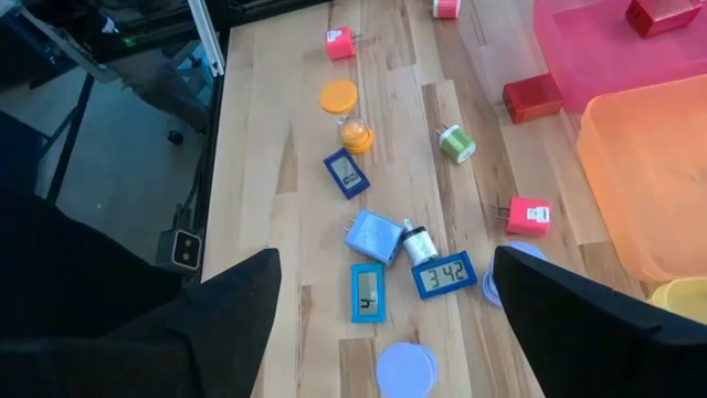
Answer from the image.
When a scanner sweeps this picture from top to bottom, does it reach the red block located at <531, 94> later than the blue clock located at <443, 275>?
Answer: No.
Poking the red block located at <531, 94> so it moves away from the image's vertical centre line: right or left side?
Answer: Left.
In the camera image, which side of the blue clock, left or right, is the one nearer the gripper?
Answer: Left.
